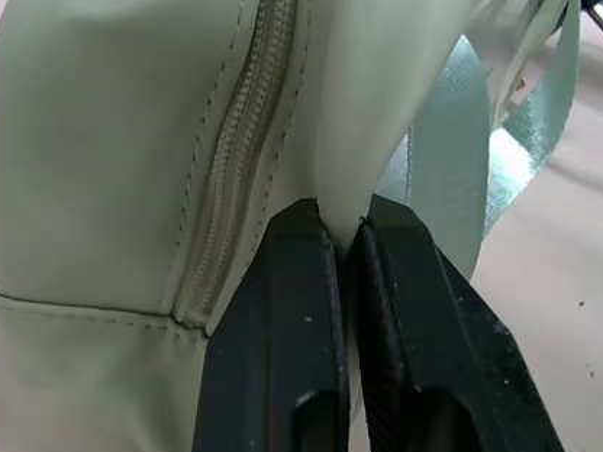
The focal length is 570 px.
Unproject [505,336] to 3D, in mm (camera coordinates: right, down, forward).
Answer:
(23, 13, 67)

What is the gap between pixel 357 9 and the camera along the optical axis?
0.271 ft

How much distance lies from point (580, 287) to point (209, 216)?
0.21 m

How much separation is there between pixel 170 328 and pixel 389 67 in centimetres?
7.2

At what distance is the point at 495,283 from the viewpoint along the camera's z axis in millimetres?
253

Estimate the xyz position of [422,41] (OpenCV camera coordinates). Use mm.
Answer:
(17, -26, 79)

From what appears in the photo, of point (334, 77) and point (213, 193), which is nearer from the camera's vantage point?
point (334, 77)

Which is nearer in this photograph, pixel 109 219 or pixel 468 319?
pixel 468 319

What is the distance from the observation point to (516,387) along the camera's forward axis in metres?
0.06

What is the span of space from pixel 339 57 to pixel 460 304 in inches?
1.57

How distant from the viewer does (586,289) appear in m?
0.26

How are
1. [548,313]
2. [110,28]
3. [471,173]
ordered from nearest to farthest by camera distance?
[110,28] → [471,173] → [548,313]

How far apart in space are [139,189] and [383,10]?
0.185 feet

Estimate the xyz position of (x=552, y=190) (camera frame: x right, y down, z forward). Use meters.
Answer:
(0.133, -0.019, 0.302)

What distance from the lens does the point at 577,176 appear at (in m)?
0.32

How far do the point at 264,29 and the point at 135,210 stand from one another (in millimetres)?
43

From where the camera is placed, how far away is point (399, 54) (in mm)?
80

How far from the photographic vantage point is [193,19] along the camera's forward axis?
0.303 ft

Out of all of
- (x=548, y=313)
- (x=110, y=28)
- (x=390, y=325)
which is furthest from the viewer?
(x=548, y=313)

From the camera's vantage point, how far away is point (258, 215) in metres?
0.11

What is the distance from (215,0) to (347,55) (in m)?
0.03

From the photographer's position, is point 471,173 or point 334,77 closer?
point 334,77

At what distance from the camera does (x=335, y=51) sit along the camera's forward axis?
8.4 cm
